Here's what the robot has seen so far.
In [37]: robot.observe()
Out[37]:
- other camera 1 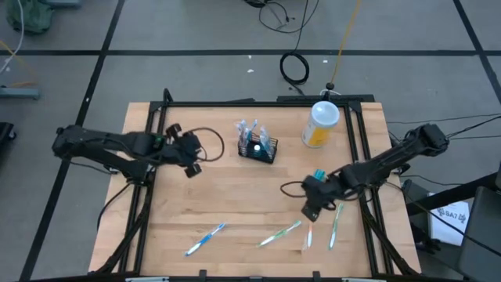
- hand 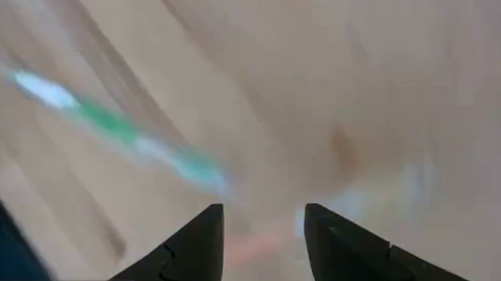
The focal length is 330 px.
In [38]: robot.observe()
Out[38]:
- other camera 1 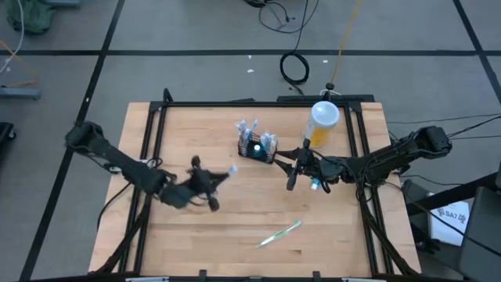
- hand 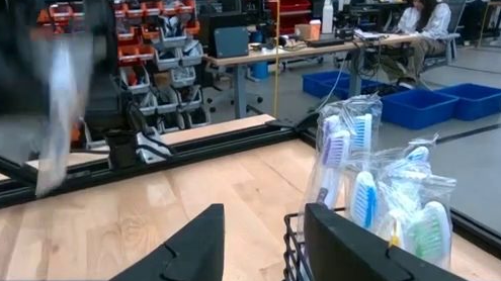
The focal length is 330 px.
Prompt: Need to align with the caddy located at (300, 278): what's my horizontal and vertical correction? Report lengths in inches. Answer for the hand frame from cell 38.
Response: Right 1.9 inches and down 5.5 inches.

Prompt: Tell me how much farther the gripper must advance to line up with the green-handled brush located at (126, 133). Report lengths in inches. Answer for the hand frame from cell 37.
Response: About 4.7 inches.

